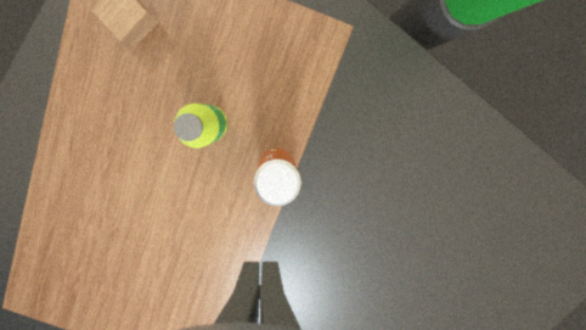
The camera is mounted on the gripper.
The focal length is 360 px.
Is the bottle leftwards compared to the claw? yes
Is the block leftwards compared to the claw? yes
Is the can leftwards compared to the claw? no
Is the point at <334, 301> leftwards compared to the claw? no
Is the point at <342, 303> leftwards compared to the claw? no
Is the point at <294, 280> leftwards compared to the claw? no
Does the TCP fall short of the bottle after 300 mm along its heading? no
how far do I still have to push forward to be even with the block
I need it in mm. 323 mm
